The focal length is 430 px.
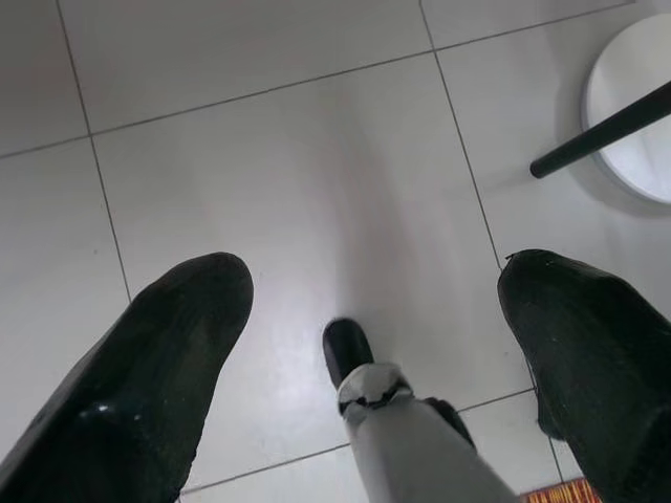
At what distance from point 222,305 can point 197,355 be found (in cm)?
1.4

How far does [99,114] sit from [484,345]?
2.304ft

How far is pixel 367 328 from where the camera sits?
0.653 metres

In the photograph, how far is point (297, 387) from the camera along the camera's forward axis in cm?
64.2

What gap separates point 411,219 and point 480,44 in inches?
13.06

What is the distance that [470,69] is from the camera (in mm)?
709

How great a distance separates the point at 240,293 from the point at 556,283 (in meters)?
0.064

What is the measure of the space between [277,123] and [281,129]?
0.041 ft

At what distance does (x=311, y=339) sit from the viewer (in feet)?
2.124

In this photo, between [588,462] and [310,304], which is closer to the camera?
[588,462]

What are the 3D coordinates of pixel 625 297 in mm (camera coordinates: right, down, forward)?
(46, 7, 69)

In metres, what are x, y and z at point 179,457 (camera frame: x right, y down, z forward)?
(-0.027, 0.034, 0.070)

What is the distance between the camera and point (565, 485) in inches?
26.25

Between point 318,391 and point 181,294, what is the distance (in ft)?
1.979

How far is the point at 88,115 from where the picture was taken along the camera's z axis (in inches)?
26.26

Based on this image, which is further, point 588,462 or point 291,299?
point 291,299

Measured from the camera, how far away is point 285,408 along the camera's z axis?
633 mm

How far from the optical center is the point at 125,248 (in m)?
0.628

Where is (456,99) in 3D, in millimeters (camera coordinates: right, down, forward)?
(191, -253, 700)

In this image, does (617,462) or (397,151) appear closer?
(617,462)

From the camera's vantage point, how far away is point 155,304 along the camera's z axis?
70mm
